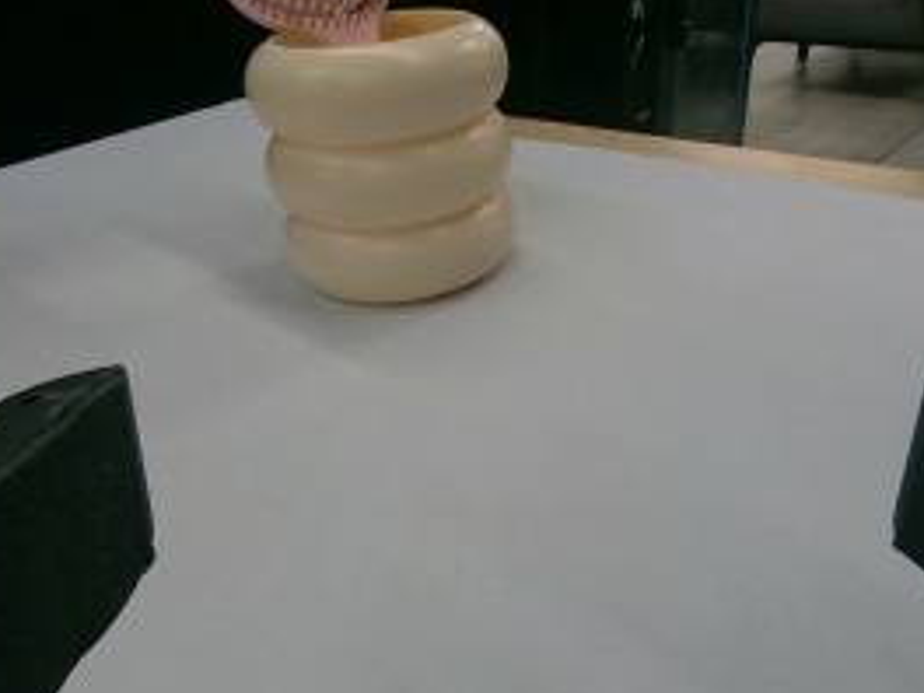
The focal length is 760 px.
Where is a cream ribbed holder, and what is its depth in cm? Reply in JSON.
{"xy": [390, 152], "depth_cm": 28.1}
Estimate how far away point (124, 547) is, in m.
0.084
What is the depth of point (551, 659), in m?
0.168
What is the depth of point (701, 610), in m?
0.175
